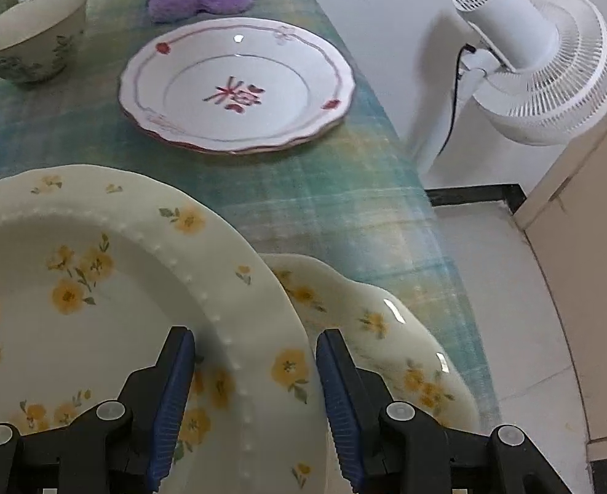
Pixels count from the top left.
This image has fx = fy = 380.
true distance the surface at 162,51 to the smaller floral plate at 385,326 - 27.2 cm
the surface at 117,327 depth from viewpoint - 12.8 cm
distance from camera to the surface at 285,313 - 11.8 cm
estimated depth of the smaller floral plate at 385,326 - 17.6 cm
